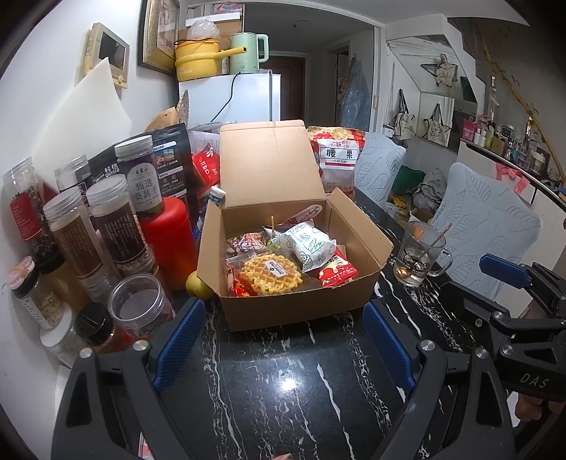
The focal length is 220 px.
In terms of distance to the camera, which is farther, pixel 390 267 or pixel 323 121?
pixel 323 121

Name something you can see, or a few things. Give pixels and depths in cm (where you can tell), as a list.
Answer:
- red packet (337,272): 33.9 cm
- red canister (166,240): 30.0 cm
- cashew bag (337,159): 55.8 cm
- glass mug (417,254)
- white packet (312,246): 34.7 cm
- brown cardboard box (297,311): 29.8 cm

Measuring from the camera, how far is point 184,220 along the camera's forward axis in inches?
12.70

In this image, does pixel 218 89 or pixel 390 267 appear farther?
pixel 218 89

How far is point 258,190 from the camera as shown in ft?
1.507

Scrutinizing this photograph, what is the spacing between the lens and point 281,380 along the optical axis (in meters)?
0.245

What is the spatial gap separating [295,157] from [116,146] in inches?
15.39

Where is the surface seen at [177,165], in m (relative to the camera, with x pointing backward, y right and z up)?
(-0.373, -0.204, 0.145)

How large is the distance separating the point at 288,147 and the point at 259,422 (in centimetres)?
55.0

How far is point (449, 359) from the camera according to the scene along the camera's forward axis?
0.191 ft

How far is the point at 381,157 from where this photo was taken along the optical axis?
723mm

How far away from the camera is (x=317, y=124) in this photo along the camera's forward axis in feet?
10.729

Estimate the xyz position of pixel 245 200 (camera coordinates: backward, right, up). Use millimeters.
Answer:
(-448, -77, 82)

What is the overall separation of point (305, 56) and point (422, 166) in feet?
9.069

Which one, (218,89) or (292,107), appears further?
(292,107)

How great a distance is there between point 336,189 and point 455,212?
546mm

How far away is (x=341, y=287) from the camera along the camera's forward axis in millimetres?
280

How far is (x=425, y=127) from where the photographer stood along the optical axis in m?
1.813
